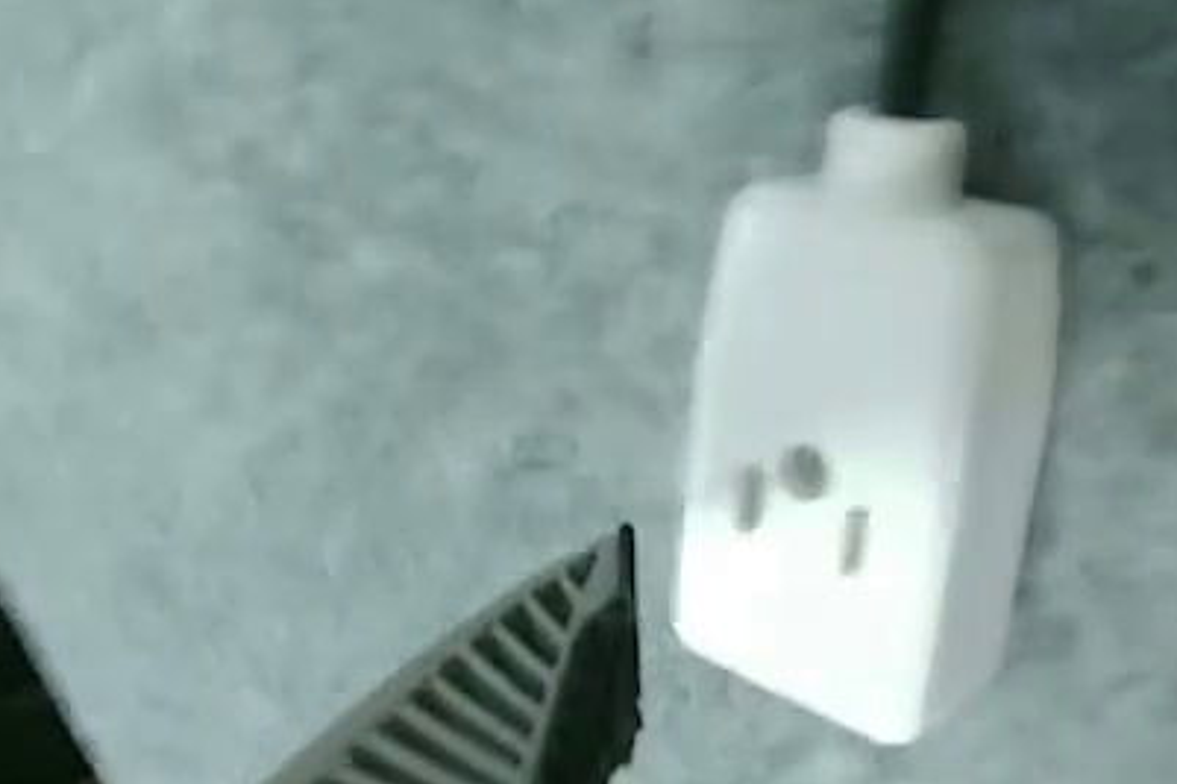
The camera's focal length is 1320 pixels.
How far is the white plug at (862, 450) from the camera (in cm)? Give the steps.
Real span ≈ 6.2 cm
Edge pixels: (819, 713), (917, 122)
Apparent span = sqrt((917 - 819)^2 + (713 - 122)^2) = 599 px
Depth = focal length * real span / apparent span = 1320 * 6.2 / 599 = 13.7 cm
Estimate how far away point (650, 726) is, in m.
0.191
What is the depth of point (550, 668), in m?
0.105
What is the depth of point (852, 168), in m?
0.126
